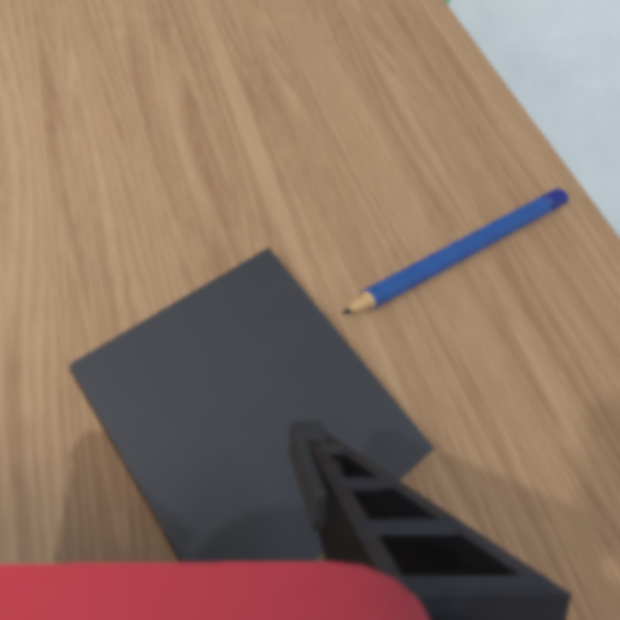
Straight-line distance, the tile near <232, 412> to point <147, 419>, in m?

Somewhere around 0.026 meters.

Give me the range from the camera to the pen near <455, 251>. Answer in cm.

Roughly 23.7 centimeters from the viewpoint.

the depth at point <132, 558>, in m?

It's roughly 0.164 meters from the lens.

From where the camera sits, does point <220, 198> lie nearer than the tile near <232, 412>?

No.

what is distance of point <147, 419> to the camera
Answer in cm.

17.2 centimeters, roughly.

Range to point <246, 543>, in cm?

Somewhere near 17.0 centimeters.

